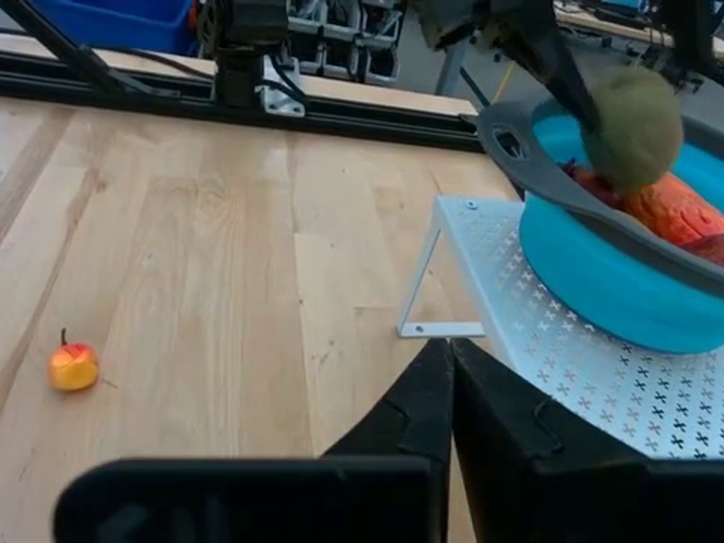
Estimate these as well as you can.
1. Looking at this photo, what's the depth of the point at [465, 74]? Reply in plain English.
Roughly 330.3 centimetres from the viewpoint.
2. Is the distance from the camera to the point at [365, 435] greater than the distance to the point at [418, 134]? Yes or no?
No
3. How far is it from the point at [418, 134] over to the point at [365, 435]? Reply in plain English.
It comes to 65.5 centimetres.
4. Compare the depth of the point at [107, 412] and the point at [480, 490]; which is closer to the camera? Reply in plain English.
The point at [480, 490], by the look of it.
5. Is the camera more than 4.4 centimetres away from the point at [408, 385]? Yes or no?
Yes
6. How far apart, point to point, are the point at [480, 490] and the point at [408, 385]? Reply in plain English.
Looks like 2.0 centimetres.
7. How far off is the point at [97, 364] from whoever took this picture? Reply in plain English.
That's 34.9 centimetres.
8. need distance the point at [97, 364] to the point at [107, 412]
Reply in plain English.
Roughly 4.0 centimetres in a straight line.
